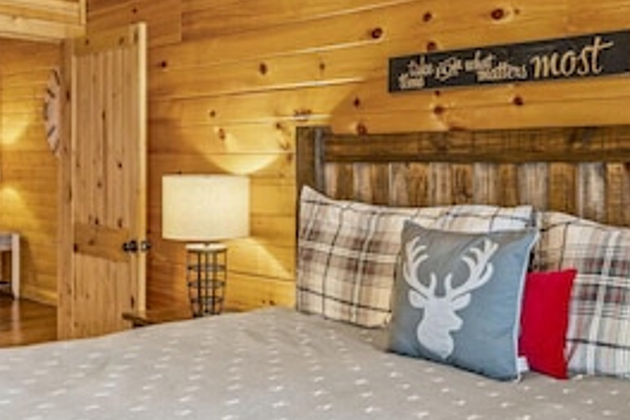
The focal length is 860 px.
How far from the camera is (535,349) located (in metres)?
2.19

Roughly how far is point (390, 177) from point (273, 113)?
744 mm

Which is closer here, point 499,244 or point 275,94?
point 499,244

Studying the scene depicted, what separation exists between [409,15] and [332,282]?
100 centimetres

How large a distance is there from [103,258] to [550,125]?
8.21ft

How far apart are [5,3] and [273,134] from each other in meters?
1.81

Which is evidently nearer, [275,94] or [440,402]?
[440,402]

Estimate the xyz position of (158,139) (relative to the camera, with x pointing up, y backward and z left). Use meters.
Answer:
(0.36, -4.26, 0.79)

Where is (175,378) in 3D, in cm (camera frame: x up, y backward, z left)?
(-40, -206, 34)

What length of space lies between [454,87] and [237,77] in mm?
1177

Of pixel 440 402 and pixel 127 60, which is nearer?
pixel 440 402

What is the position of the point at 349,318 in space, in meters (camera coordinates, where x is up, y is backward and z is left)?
(-0.35, -2.84, -0.11)

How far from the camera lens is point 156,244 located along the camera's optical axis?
4269mm

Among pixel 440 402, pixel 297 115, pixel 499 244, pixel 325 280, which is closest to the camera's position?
pixel 440 402

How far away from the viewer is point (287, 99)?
354 cm

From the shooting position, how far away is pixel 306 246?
306cm

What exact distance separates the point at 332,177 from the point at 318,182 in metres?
0.06

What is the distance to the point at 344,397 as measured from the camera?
1.90 m

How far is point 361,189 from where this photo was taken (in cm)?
318

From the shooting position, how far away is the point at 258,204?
12.1ft

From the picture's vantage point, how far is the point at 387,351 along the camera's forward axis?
2378 millimetres

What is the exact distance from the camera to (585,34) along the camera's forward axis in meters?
2.61

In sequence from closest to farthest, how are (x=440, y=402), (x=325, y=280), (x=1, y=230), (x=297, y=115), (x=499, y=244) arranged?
(x=440, y=402), (x=499, y=244), (x=325, y=280), (x=297, y=115), (x=1, y=230)
